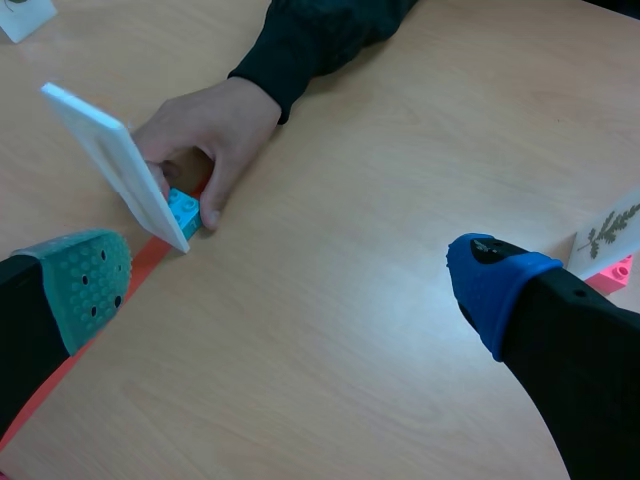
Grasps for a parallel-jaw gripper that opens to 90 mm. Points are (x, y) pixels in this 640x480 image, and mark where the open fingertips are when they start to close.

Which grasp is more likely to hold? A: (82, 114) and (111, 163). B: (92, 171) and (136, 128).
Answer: B

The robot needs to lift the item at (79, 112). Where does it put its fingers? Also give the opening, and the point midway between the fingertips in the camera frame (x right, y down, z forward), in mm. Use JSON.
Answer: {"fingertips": [[87, 163], [127, 127]], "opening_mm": 31, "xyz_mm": [-128, -54, 227]}

